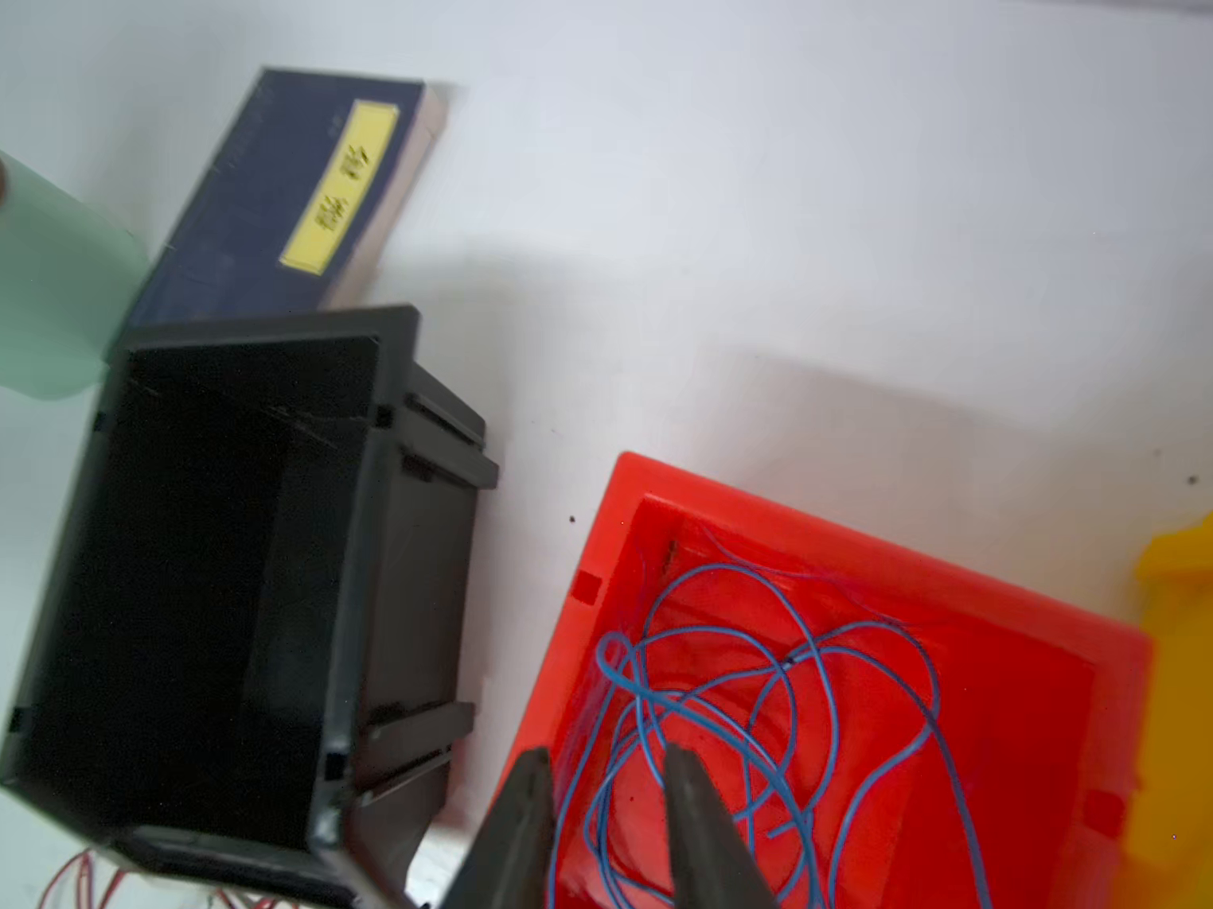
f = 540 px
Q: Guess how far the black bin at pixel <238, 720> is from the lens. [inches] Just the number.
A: 8.9
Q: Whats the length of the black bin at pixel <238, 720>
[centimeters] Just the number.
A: 18.7
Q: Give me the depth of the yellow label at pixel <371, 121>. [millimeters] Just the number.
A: 279
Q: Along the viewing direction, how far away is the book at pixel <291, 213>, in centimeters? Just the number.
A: 28.0
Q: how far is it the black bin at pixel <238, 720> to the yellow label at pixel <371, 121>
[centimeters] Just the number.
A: 27.7
